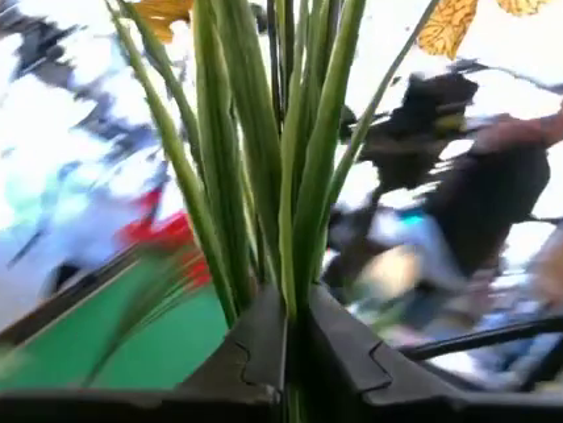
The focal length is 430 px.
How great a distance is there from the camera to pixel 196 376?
0.196ft

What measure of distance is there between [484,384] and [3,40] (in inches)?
88.56

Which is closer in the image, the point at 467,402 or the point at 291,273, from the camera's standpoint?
the point at 467,402

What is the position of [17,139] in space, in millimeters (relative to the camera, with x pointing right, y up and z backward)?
(-1923, 529, -2964)

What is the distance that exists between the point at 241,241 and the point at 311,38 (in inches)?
2.20

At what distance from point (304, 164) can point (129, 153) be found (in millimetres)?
3023

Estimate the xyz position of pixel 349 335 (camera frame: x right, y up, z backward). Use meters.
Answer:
(0.011, -0.021, -0.073)

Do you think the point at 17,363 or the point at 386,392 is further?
the point at 17,363

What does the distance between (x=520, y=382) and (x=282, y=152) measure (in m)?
0.828

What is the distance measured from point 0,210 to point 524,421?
272.3 cm

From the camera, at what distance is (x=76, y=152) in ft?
9.687

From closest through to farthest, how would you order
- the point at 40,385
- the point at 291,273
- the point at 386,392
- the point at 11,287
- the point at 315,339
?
1. the point at 386,392
2. the point at 315,339
3. the point at 291,273
4. the point at 40,385
5. the point at 11,287

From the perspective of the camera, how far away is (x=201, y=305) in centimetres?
74.8

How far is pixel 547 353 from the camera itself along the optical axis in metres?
0.729

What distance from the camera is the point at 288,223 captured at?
10.9cm

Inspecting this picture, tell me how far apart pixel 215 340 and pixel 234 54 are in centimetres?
62.8

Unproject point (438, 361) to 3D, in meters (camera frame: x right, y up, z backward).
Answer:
(0.306, -0.294, -0.847)

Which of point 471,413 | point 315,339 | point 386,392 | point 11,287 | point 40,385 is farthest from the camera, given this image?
point 11,287

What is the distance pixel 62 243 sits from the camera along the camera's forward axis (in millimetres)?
2201

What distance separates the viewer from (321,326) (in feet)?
0.252

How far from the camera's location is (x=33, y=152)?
3.000 meters

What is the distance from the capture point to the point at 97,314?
24.57 inches
